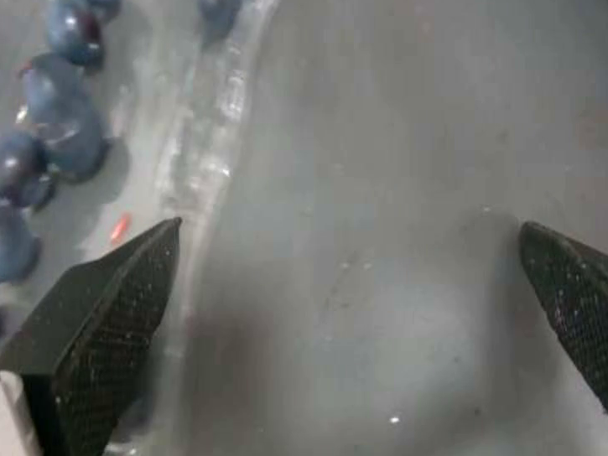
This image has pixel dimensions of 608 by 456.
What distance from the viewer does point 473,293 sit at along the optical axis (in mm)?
118

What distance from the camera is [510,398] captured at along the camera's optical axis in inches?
4.27

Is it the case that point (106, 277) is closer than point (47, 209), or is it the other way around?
point (106, 277)

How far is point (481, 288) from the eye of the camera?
11.8 centimetres

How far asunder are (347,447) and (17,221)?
11.3 cm

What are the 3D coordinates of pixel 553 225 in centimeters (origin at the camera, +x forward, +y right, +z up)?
(12.1, 7.5, 0.1)

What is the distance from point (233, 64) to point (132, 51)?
0.042 metres

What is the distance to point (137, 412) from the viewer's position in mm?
119

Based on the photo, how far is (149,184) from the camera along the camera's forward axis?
141 mm

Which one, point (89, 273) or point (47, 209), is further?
point (47, 209)

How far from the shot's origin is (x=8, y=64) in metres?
0.165

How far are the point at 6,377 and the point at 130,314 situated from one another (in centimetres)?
2.6

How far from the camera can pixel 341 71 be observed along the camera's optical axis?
0.147m

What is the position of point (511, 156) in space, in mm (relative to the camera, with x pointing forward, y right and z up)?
(129, 67, 17)

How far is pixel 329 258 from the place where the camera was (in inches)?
4.97

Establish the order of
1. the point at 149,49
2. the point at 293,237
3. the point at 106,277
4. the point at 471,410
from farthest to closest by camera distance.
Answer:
the point at 149,49 → the point at 293,237 → the point at 471,410 → the point at 106,277

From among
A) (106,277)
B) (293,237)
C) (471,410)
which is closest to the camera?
(106,277)

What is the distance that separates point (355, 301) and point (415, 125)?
50 mm

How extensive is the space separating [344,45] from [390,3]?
0.076 feet

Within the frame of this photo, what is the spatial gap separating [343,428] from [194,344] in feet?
0.155

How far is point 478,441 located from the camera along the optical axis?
4.18 inches

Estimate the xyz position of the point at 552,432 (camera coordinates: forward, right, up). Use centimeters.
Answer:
(10.5, 6.4, -4.0)

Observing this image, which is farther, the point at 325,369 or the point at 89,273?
the point at 325,369
